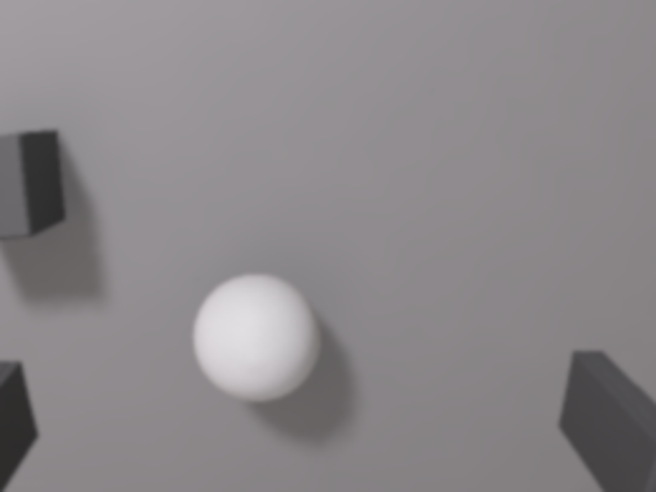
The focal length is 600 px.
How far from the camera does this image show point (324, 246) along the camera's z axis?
20.0 centimetres

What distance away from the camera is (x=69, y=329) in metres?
0.20

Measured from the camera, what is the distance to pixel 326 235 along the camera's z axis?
19.9 centimetres

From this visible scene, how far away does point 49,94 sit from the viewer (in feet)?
0.60

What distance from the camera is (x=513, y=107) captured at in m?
0.19

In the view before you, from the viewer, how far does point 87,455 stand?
211 millimetres

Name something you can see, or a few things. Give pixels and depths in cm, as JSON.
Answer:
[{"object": "cube", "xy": [1, 187], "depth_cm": 15.7}, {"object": "ball", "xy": [256, 336], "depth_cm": 16.4}]

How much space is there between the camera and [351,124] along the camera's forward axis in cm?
19.2
